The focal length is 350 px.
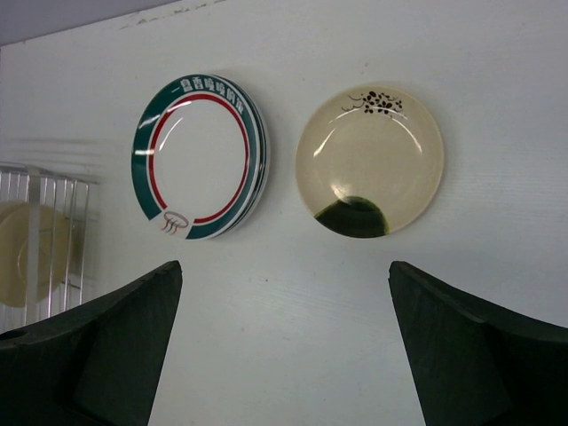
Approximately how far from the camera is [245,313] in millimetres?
429

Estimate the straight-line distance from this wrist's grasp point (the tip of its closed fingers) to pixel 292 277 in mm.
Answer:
254

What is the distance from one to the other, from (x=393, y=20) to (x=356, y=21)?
3.9 cm

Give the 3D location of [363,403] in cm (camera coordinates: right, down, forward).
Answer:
(7.8, 19.6, 36.2)

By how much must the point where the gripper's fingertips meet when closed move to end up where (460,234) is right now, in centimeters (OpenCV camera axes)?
(15.9, -0.6, 16.8)

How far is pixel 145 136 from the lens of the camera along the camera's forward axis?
0.46m

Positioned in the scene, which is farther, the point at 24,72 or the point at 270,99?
the point at 24,72

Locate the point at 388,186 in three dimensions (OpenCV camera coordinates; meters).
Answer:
(0.098, -0.028, 0.342)

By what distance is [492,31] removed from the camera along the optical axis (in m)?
0.30

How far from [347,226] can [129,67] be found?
41.5 centimetres

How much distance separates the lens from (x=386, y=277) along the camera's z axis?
1.143ft

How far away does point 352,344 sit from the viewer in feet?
1.20

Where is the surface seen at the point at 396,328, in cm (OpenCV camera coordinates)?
(10.7, 11.2, 34.5)

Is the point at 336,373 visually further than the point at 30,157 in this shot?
No

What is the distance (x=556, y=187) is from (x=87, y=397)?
341mm

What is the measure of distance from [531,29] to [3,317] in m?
0.96

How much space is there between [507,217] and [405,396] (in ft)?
0.64

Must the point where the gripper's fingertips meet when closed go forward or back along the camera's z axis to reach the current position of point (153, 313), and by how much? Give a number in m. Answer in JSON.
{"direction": "back", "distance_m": 0.031}

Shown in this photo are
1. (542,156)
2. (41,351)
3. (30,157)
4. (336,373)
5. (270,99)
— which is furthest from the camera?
(30,157)

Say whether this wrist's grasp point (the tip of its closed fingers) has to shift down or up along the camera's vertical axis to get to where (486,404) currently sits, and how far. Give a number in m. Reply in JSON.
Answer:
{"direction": "down", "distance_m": 0.019}

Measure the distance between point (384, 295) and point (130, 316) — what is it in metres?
0.29

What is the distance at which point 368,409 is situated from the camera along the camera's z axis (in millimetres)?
359

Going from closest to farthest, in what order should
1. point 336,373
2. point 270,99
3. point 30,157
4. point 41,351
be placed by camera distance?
point 41,351, point 336,373, point 270,99, point 30,157

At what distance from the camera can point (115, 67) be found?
0.53 meters

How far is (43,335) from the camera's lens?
0.07 m

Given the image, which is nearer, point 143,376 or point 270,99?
point 143,376

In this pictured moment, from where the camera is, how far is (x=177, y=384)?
0.48m
